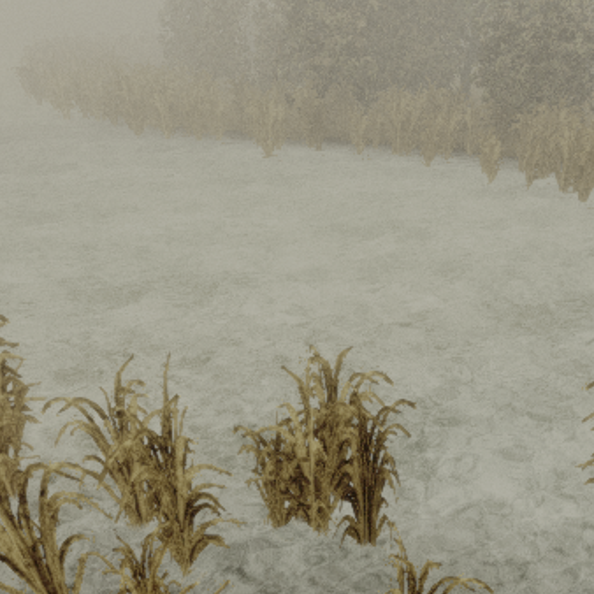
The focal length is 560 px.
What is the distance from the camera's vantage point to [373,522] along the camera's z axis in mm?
4653

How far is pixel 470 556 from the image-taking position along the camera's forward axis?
4732 mm

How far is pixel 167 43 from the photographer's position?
3179cm

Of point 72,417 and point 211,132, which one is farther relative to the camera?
point 211,132

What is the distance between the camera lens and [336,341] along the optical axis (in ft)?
27.7

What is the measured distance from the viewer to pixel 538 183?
15.7 meters

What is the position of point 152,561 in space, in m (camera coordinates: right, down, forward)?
(-1.00, 1.86, 3.87)

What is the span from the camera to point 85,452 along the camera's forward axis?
647 cm

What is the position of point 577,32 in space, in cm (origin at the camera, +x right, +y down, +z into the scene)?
(854, -790, 1729)

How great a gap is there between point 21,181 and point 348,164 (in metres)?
9.11

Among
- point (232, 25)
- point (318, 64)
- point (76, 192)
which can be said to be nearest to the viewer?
point (76, 192)

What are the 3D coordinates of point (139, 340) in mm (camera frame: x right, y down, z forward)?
(-2307, 697, 8792)

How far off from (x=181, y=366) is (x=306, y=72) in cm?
1523

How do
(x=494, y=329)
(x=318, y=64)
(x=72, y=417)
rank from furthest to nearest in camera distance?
(x=318, y=64), (x=494, y=329), (x=72, y=417)

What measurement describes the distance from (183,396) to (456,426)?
3.49 metres

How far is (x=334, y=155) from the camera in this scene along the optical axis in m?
19.0

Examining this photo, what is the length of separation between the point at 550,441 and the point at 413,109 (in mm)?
13998

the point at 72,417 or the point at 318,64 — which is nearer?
the point at 72,417

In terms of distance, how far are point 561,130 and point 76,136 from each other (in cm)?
1645

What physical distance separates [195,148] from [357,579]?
17.6 m

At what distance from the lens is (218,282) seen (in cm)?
1063

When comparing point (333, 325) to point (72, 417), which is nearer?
point (72, 417)

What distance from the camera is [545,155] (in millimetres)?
15676
